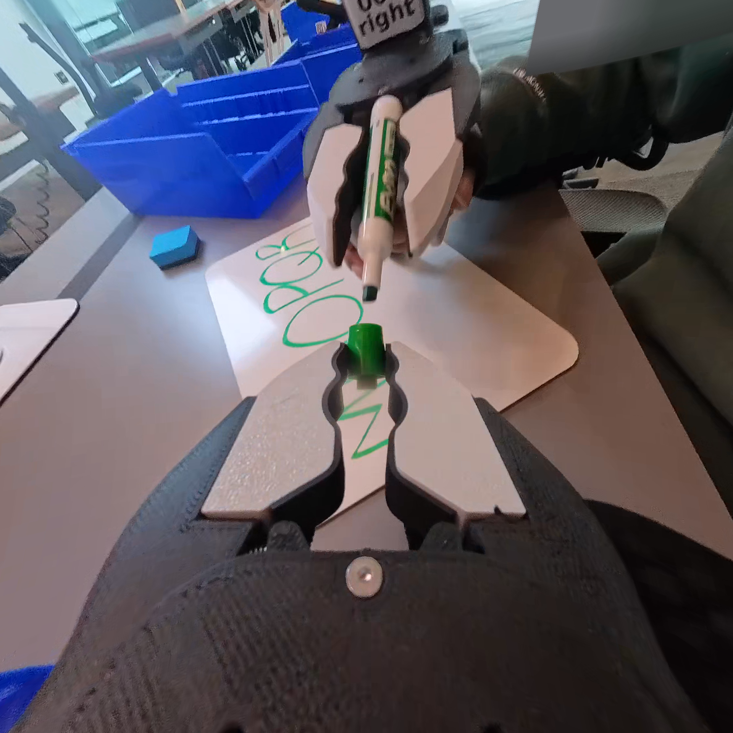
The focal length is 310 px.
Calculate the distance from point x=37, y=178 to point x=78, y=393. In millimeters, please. Around 4641 mm, point to point.
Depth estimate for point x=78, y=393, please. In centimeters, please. Somewhere near 29.0 cm.
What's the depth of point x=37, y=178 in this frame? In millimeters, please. I'd say 3149 mm.
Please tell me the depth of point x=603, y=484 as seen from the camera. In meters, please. Roughly 0.165 m.
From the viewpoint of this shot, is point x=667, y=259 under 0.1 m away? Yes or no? no
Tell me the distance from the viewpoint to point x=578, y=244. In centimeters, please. About 26.6 cm from the camera.
